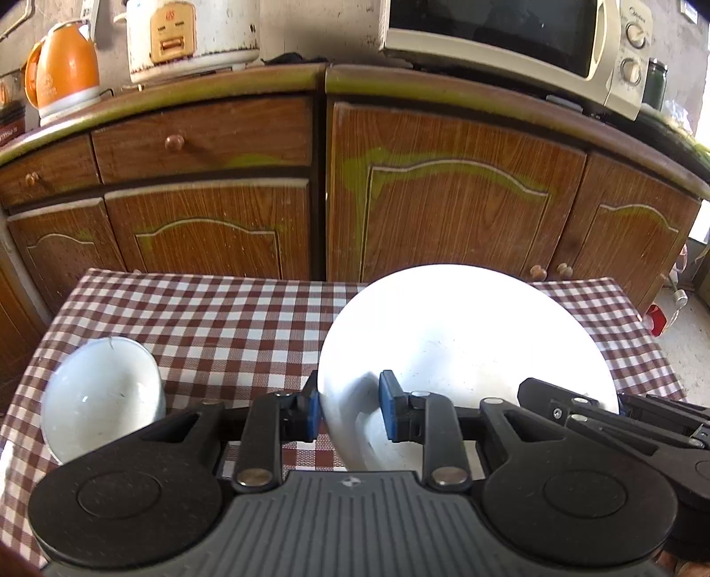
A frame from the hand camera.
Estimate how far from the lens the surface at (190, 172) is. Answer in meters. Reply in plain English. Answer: Seen from the camera, the surface at (190, 172) lies at a depth of 0.411 meters.
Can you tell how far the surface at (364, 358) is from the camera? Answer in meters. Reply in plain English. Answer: From the viewpoint of this photo, the surface at (364, 358) is 0.162 meters away.
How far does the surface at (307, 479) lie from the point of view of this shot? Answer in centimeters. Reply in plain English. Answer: From the lens, the surface at (307, 479) is about 6.2 centimeters away.
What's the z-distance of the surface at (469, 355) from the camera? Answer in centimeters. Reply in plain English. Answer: The surface at (469, 355) appears at a camera distance of 18.5 centimeters.
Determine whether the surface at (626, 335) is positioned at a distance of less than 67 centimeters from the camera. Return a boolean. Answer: True
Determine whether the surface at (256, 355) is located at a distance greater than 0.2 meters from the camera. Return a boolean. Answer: True
